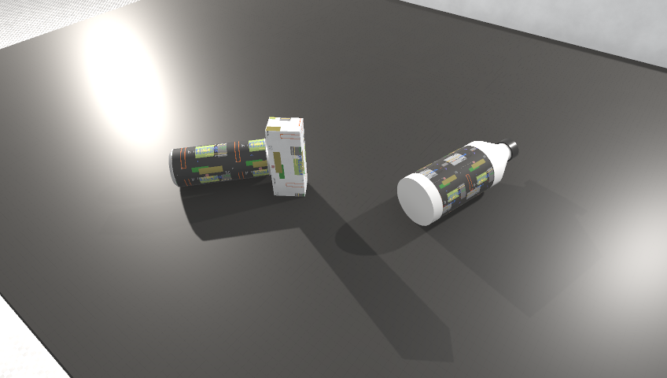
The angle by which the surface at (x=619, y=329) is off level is 0°.
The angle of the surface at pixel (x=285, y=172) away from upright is 0°.
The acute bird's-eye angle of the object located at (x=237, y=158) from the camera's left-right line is 10°.
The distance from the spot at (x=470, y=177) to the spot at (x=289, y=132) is 9 inches.
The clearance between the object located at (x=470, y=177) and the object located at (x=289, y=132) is 5 inches.
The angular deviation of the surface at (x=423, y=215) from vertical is 0°.
